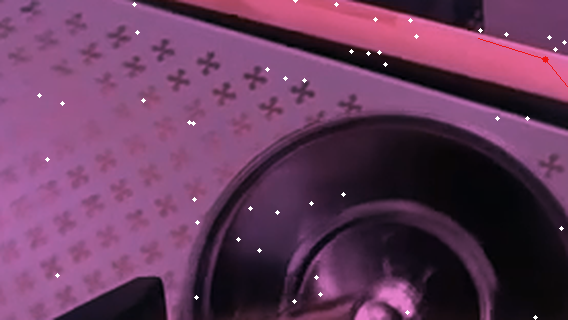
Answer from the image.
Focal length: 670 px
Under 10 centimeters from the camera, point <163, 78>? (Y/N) N.
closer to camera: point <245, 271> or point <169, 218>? Going with point <245, 271>.
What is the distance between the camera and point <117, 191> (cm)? Looks like 22.9 centimeters.
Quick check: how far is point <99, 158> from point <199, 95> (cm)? Looks like 4.1 centimeters.
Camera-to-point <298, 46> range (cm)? Point <298, 46> sits about 34.2 centimeters away.
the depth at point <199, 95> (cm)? 22.1 centimeters.
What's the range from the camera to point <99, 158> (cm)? 23.1 centimeters, roughly.
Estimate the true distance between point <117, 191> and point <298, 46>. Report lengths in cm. ~14.7 centimeters
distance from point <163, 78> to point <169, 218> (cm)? It's about 4.6 centimeters.
